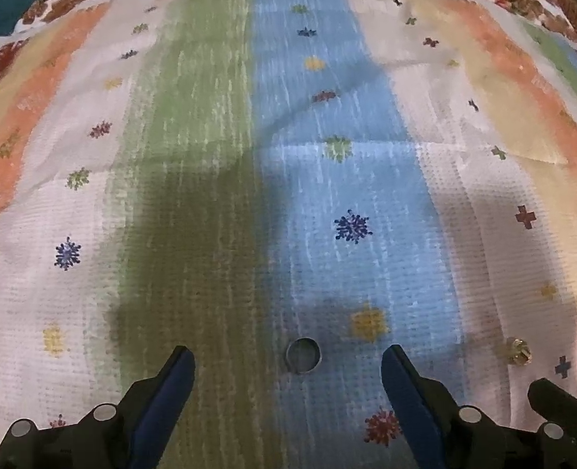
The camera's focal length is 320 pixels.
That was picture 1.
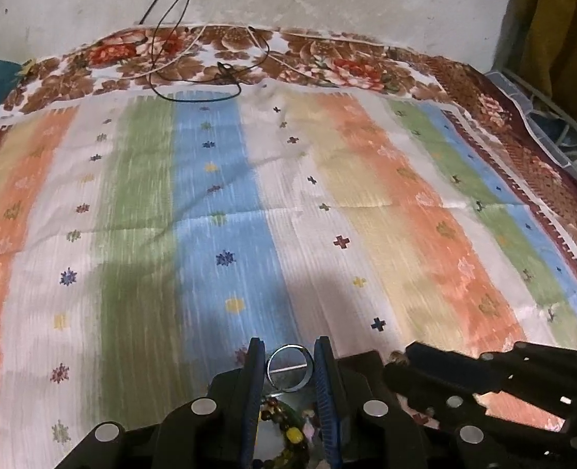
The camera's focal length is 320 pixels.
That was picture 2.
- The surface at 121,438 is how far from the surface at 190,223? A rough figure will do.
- 34 centimetres.
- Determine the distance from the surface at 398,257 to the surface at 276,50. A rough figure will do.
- 69 centimetres.
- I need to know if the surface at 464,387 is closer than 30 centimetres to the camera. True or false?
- True.
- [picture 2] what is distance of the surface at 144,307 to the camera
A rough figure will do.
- 29 centimetres.
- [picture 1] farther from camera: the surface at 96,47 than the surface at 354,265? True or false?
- True.
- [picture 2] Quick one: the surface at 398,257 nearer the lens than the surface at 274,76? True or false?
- True.
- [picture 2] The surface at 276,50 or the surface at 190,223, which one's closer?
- The surface at 190,223.
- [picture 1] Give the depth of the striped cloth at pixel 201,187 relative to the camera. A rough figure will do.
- 20 centimetres.
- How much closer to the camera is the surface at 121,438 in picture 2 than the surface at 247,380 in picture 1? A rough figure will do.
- 9 centimetres.
